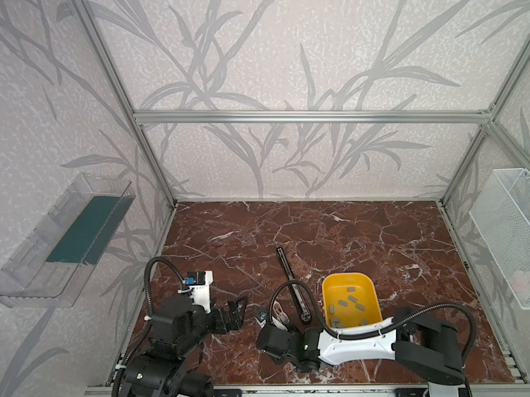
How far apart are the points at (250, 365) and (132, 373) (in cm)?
40.8
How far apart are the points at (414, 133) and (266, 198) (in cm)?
64.3
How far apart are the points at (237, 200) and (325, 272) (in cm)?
51.4
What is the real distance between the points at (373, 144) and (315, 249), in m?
0.45
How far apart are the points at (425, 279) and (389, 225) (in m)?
0.26
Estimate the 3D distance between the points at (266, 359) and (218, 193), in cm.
72.1
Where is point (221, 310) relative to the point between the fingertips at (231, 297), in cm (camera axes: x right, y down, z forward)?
0.2, 0.0, -10.7
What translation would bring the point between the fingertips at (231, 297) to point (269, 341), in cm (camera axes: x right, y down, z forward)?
10.3, 7.0, -9.8
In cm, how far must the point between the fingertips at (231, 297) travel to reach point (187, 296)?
18.2
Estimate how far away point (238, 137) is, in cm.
104.5
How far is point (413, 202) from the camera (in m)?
1.24
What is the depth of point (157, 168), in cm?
110.6
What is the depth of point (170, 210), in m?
1.26
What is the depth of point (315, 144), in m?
1.08
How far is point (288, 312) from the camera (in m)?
0.92
